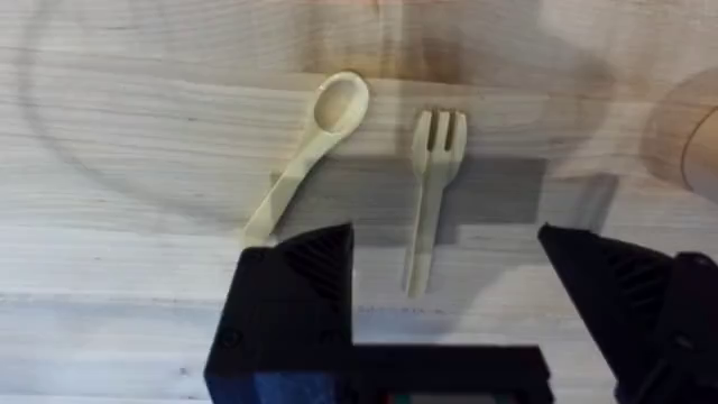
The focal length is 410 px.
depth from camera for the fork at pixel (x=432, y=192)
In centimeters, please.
21.5 centimeters
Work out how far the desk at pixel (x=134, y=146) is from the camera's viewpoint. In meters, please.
0.199 meters
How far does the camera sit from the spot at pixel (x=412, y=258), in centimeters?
23.5 centimeters
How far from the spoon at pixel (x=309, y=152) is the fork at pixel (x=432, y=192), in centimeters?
6.8 centimeters
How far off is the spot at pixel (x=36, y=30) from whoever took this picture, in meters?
0.174 meters
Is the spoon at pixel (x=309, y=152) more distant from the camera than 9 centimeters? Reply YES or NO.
YES
